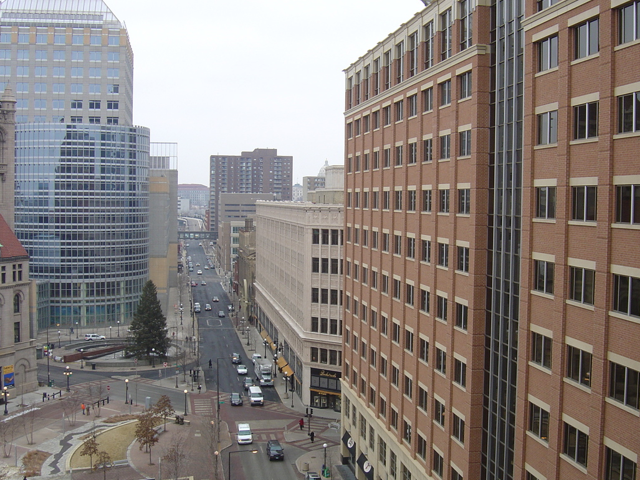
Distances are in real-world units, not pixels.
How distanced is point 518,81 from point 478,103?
9.60ft

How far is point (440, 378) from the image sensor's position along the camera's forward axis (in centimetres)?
3810

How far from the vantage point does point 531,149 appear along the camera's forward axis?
90.9 feet

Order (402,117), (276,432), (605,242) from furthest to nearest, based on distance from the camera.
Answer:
(276,432) > (402,117) > (605,242)

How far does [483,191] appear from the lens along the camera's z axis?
33.2 meters

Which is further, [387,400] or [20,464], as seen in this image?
[20,464]

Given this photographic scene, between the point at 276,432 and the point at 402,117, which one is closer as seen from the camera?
the point at 402,117

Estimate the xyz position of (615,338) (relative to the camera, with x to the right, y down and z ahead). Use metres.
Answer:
(10.12, 3.38, 22.09)

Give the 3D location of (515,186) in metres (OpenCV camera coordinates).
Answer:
(9.24, -2.54, 30.58)

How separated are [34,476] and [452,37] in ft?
156

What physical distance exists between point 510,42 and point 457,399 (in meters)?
18.9

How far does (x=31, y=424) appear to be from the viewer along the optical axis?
65891 mm

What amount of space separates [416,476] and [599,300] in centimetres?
2218

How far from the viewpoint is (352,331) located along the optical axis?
58.8 metres

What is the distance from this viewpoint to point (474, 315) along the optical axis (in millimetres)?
33520

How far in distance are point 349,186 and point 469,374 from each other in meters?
30.1

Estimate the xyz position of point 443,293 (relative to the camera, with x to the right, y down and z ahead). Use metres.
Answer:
(7.15, 3.12, 37.54)

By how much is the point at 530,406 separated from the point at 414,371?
14.2 meters

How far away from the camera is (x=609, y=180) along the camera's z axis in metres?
22.3

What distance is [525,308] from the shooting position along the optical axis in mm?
28290

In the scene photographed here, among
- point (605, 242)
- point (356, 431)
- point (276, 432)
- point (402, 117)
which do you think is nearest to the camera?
point (605, 242)

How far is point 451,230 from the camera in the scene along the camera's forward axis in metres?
36.1

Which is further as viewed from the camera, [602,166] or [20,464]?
[20,464]
